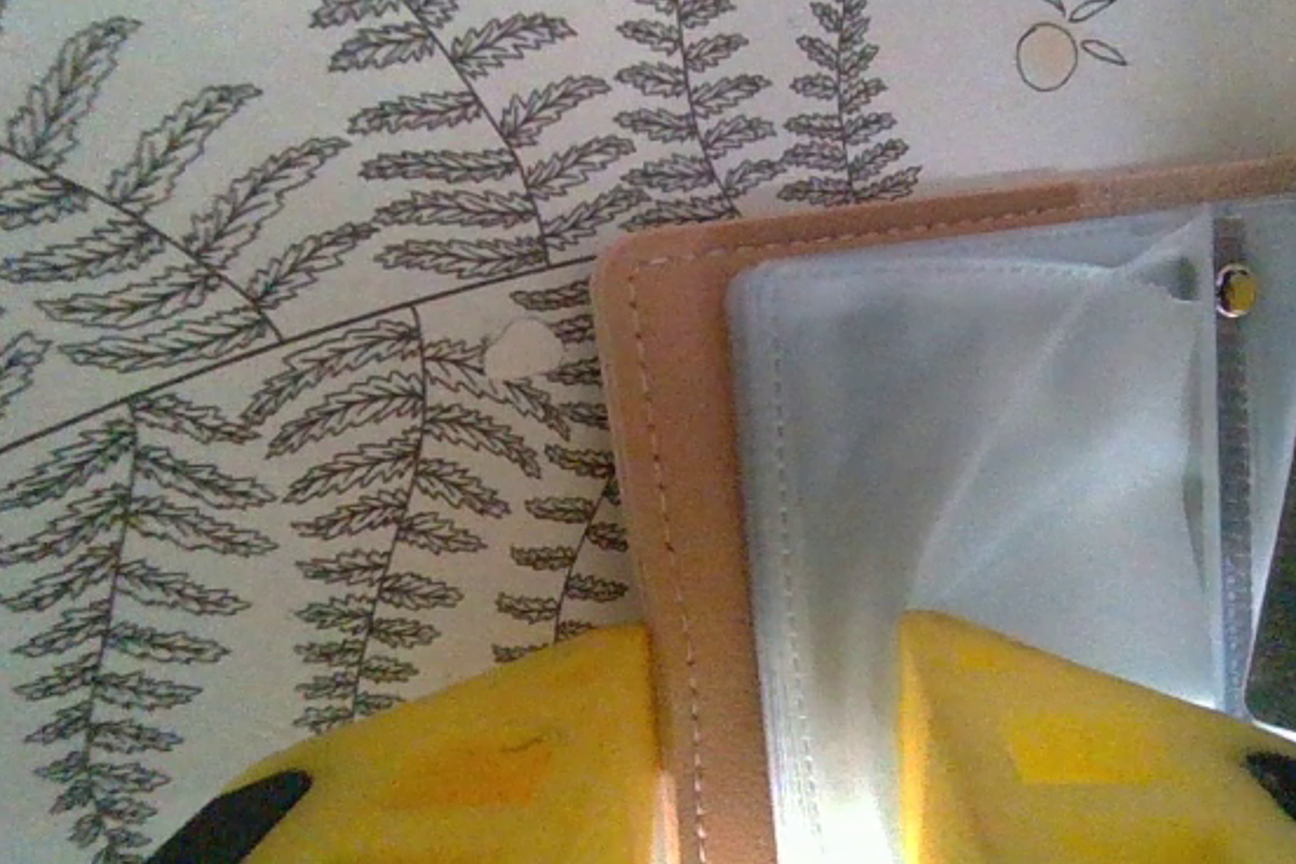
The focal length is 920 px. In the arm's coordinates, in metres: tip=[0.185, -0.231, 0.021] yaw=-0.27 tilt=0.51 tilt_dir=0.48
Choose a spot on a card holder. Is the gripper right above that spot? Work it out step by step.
Card holder: pixel (667, 470)
Spot straight below the gripper: (774, 664)
Offset right in the image ≈ -0.010 m
Offset up in the image ≈ 0.021 m
Image right, in the arm's axes = (cos(yaw), sin(yaw)) = (cos(-0.27), sin(-0.27)) = (0.964, -0.267)
Image up, in the arm's axes = (-sin(yaw), cos(yaw)) = (0.267, 0.964)
Move = offset right × image right + offset up × image up = -0.010 × (0.964, -0.267) + 0.021 × (0.267, 0.964) = (-0.004, 0.023) m
Goal = tip + move = (0.185, -0.231) + (-0.004, 0.023) = (0.181, -0.208) m
Distance to move = √((-0.004)² + 0.023²) = 0.023 m
Lined up (within 0.02 m)? 0.023 ≥ 0.02, so no
